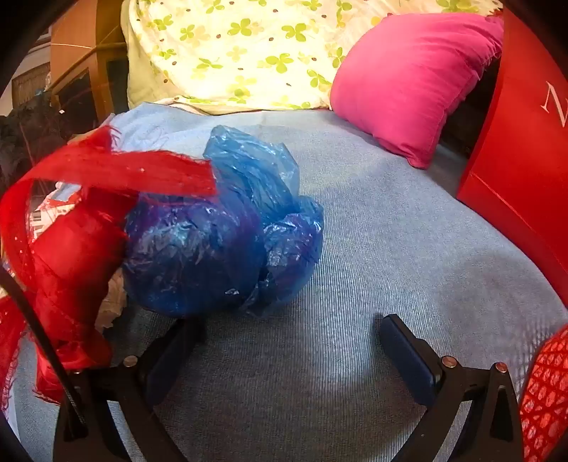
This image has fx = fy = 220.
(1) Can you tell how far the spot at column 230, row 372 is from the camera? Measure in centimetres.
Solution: 8.9 centimetres
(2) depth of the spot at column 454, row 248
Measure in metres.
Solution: 0.144 metres
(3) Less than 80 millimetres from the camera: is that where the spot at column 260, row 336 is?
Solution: no
